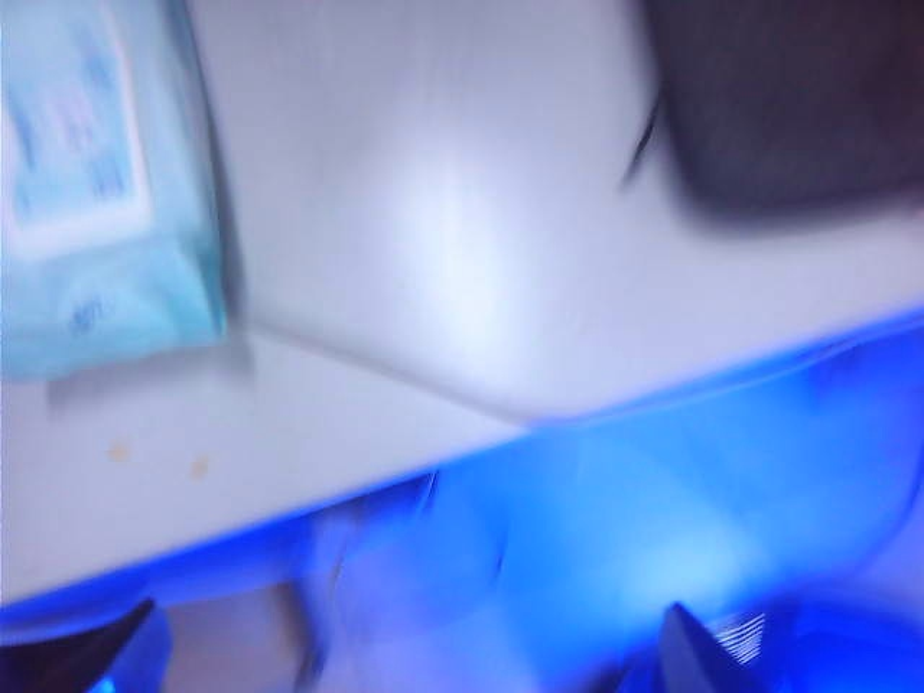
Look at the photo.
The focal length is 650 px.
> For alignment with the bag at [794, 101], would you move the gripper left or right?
right
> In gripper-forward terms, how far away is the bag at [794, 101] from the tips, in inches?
about 10.7 inches
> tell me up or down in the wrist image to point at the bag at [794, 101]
up
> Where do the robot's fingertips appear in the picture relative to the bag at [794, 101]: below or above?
below
